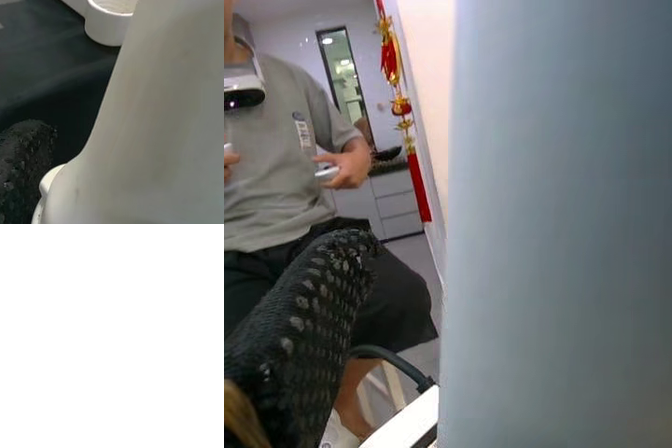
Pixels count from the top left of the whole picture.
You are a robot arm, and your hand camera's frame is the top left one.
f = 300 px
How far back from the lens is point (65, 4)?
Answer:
0.348 metres.
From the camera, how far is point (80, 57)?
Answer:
0.280 metres.
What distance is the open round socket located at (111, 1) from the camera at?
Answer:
0.321 metres.
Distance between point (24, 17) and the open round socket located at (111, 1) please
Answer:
0.096 metres.
